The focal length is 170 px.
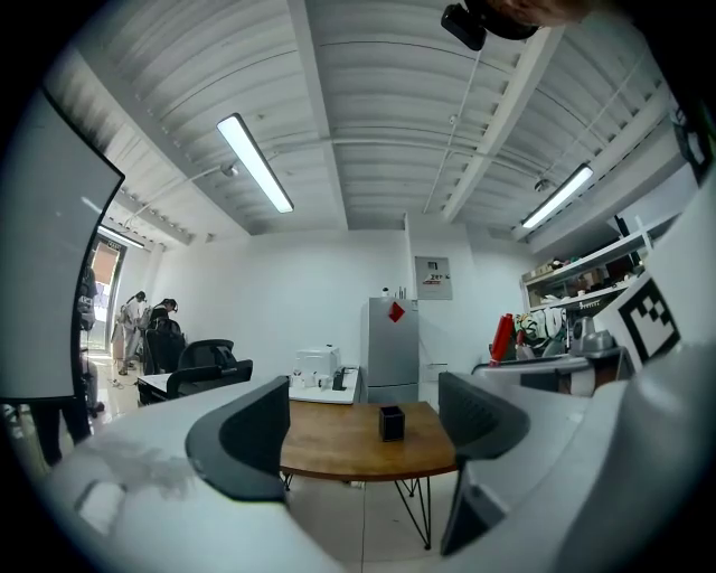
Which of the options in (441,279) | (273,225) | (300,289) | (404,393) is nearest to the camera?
(404,393)

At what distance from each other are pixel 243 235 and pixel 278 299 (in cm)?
143.5

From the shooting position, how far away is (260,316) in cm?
215.7

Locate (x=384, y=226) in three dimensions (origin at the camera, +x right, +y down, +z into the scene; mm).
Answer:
(331, -945, 2427)

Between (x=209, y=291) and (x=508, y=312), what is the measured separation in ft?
15.644

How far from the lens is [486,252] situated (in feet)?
7.457

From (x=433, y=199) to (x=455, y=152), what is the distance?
0.730 metres

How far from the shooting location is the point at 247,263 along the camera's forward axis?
7.771 feet

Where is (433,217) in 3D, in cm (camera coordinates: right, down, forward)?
(102.4, -103.6, 221.6)

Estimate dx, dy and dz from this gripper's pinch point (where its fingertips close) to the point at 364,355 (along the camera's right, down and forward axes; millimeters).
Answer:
(13, 626, 1568)

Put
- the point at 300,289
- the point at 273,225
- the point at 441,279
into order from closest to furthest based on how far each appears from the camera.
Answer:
the point at 441,279, the point at 300,289, the point at 273,225

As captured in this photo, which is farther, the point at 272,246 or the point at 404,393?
the point at 272,246

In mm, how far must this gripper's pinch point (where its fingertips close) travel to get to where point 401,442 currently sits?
680

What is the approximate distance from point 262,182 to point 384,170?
1.261 m

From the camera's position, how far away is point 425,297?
6.390 feet

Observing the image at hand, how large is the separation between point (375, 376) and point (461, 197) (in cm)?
215.3

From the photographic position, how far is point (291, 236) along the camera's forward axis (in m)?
2.445

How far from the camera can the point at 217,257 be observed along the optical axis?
96.03 inches

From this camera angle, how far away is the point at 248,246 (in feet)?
8.033

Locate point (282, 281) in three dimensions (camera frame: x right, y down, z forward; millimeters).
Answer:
(-1129, -116, 2263)

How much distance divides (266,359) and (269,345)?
0.670 feet

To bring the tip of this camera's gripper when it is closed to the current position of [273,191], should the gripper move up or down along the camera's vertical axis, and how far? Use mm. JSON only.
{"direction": "up", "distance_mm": 1011}

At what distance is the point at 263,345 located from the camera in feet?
6.764

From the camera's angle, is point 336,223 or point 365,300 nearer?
point 365,300

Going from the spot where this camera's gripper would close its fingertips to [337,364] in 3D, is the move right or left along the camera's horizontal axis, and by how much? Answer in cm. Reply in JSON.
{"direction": "left", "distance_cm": 24.0}

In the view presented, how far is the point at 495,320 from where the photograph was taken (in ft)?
6.633
